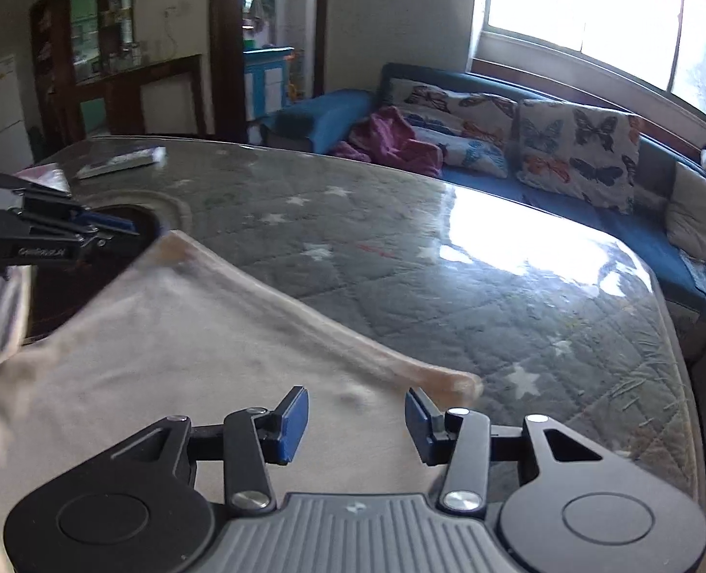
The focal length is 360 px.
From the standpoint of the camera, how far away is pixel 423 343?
237 mm

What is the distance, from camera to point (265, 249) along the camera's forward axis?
1.026 ft

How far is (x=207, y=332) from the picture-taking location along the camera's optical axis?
225mm

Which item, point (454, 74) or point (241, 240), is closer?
point (241, 240)

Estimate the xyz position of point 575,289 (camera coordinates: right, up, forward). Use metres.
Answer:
(0.210, 0.000, 0.294)

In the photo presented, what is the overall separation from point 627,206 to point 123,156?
1.893m

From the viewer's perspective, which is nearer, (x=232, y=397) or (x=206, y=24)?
(x=232, y=397)

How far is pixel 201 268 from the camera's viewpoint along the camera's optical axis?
276 mm

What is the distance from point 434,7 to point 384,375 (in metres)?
1.977

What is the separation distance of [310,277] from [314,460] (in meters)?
0.155

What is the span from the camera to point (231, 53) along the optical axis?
210.1 cm

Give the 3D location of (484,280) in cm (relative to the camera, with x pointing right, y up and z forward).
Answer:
(11.2, 0.6, 29.4)

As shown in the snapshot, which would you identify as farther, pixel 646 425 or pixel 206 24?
pixel 206 24

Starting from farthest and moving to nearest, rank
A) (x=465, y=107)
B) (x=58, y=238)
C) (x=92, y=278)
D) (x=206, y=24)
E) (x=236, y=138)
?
(x=236, y=138)
(x=206, y=24)
(x=465, y=107)
(x=92, y=278)
(x=58, y=238)

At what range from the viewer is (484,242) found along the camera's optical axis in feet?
1.121

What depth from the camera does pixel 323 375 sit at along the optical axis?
20.5cm

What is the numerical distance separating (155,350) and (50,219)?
11.9 cm

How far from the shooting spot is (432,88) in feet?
4.965

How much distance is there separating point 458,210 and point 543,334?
19.0cm

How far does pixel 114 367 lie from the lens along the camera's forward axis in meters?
0.195

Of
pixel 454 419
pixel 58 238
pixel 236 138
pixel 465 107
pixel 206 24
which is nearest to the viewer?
pixel 454 419

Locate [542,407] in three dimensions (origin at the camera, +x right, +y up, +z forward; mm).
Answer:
(121, -76, 197)

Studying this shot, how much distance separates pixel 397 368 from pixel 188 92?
9.145 ft
